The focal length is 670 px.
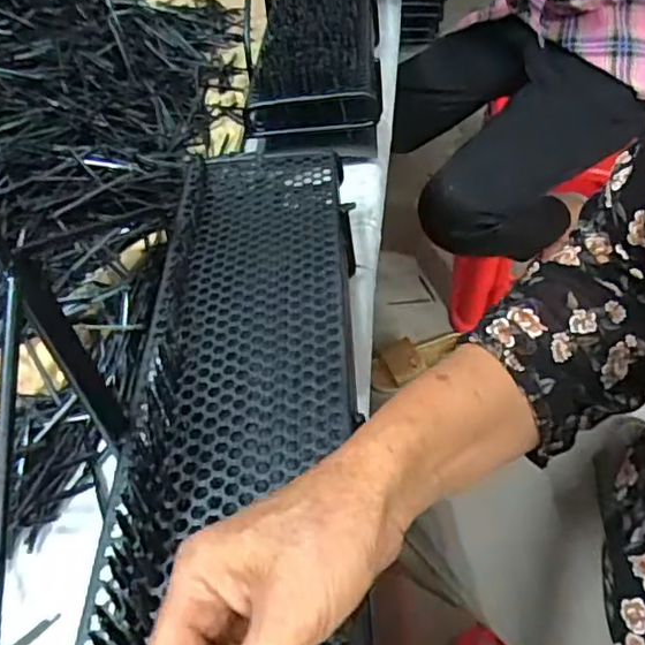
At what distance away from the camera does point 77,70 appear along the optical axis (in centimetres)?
78.8

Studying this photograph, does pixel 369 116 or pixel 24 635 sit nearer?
pixel 24 635

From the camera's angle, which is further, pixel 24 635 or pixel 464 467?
pixel 24 635

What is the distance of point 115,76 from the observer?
2.741 ft

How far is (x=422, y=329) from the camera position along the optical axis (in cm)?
144.3

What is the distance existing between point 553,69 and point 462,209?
0.932ft

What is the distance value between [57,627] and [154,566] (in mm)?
122

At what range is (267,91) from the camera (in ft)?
2.383

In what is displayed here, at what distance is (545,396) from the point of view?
335 millimetres

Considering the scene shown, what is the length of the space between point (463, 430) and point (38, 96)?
25.11 inches

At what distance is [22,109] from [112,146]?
99 millimetres

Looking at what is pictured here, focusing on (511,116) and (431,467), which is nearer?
(431,467)

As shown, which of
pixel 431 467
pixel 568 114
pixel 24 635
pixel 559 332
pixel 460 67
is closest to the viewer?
pixel 431 467

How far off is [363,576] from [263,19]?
1042 millimetres

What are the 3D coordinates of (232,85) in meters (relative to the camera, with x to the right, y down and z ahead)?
(-0.125, -0.329, 0.905)

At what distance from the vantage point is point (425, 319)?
4.779 ft

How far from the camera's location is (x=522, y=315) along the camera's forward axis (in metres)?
0.346

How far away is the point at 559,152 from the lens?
0.873m

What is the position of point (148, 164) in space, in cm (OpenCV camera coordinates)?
(-19.1, -17.5, 73.1)

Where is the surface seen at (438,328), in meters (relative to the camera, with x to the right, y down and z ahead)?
(0.252, 0.011, 1.448)

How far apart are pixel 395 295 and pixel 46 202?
941 millimetres

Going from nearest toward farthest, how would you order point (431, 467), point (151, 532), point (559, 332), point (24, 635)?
point (431, 467), point (559, 332), point (151, 532), point (24, 635)

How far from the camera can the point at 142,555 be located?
1.219ft
